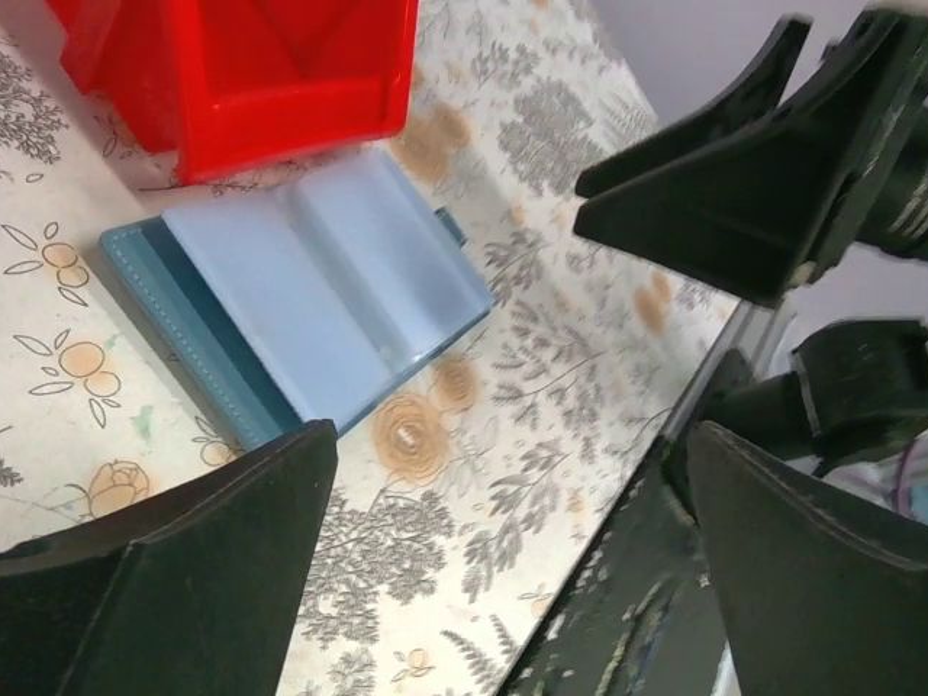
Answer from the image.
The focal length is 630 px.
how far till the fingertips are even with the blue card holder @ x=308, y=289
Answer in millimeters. 101 millimeters
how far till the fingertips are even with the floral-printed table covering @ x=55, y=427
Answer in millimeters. 21 millimeters
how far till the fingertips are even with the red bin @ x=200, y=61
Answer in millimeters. 119 millimeters
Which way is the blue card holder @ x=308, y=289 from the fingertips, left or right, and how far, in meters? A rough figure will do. 0.09 meters to the left
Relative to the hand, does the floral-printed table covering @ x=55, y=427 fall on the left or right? left
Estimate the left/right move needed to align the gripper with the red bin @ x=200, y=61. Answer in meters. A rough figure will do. 0.10 meters to the left
